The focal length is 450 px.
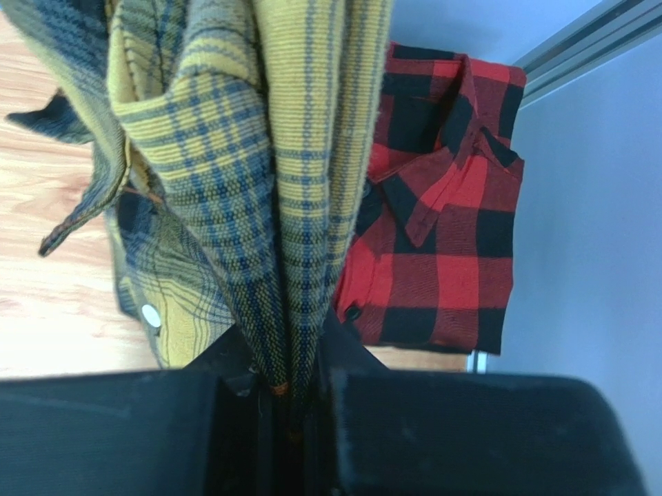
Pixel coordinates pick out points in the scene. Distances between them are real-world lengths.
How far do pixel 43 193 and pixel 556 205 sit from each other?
1.460ft

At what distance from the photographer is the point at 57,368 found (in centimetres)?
36.1

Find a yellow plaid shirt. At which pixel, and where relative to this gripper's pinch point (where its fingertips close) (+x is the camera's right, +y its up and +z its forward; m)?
(296, 206), offset (0.007, 0.024, -0.075)

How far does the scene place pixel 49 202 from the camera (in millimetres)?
362

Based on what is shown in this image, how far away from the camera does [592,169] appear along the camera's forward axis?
369 millimetres

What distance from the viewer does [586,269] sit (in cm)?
35.8

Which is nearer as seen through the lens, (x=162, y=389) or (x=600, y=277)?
(x=162, y=389)

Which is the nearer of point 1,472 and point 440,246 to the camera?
point 1,472

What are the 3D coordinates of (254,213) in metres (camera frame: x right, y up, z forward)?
(-0.013, 0.006, 0.074)

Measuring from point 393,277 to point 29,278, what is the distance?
0.303m

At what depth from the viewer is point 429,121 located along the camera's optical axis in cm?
32.2

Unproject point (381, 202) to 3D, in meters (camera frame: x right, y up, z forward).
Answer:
(0.034, 0.031, 0.306)

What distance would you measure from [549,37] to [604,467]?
0.428m

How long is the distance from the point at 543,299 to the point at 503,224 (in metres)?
0.094

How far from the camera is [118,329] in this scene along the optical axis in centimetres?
37.2

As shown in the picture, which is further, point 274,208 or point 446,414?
point 274,208

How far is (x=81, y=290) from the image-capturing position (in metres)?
0.366

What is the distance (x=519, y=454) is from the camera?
0.032 m
